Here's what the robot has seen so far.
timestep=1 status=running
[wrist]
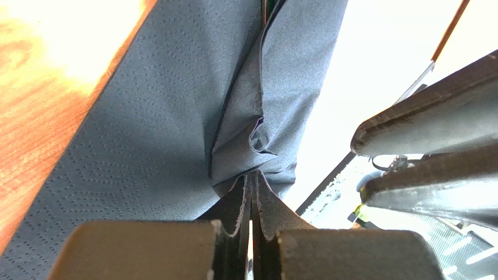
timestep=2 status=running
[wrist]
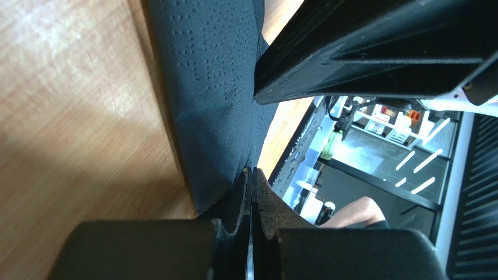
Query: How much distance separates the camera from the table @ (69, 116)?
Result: 5.3 cm
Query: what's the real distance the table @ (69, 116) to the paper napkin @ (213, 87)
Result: 4.2 cm
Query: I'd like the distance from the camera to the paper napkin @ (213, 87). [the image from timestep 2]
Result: 8.4 cm
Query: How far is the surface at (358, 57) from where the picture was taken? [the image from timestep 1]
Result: 18.8 cm
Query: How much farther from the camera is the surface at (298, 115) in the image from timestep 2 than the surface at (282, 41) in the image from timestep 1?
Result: 18.1 cm
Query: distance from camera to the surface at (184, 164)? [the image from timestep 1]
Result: 11.0 cm
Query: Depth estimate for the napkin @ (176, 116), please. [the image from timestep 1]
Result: 9.3 cm
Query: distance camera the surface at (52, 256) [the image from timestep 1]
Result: 8.6 cm
